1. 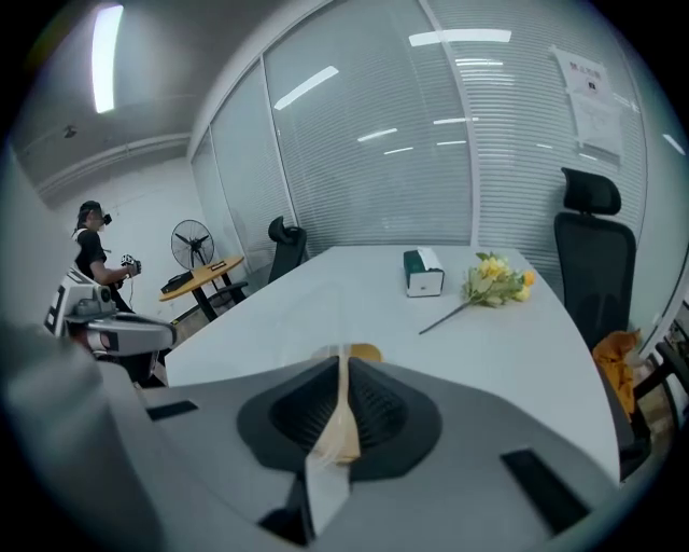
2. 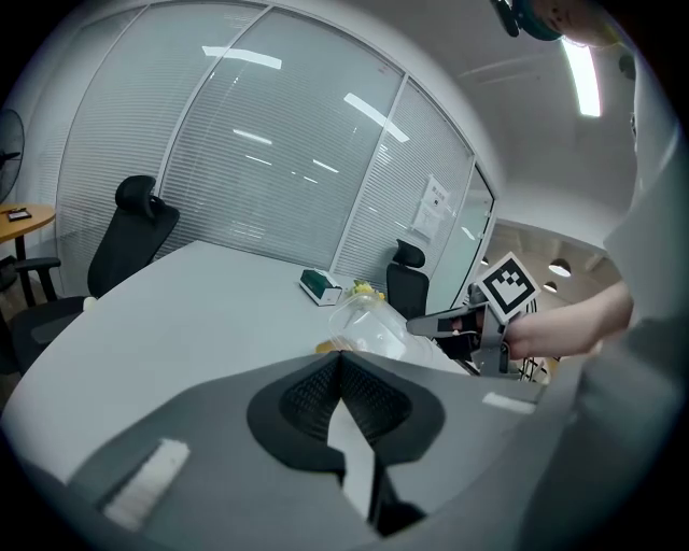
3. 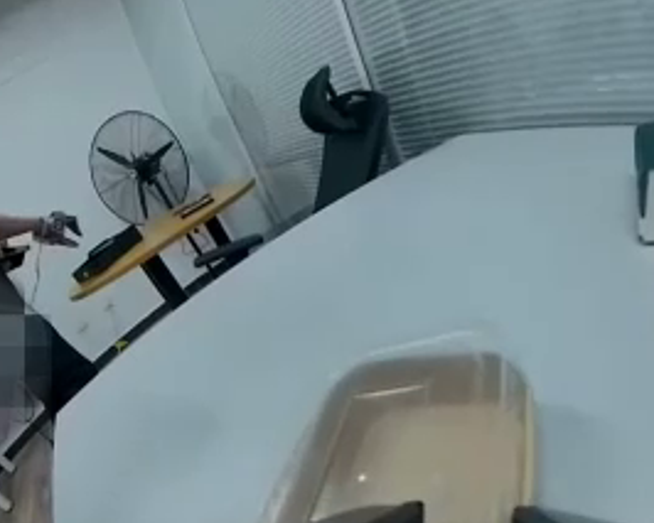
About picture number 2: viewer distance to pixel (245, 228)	771 mm
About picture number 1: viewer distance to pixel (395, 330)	315 mm
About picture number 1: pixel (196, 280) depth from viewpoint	1117 mm
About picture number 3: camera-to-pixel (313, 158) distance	1544 mm
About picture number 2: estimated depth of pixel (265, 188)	738 mm
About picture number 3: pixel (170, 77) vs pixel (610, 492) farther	pixel (170, 77)
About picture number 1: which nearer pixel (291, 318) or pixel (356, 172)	pixel (291, 318)
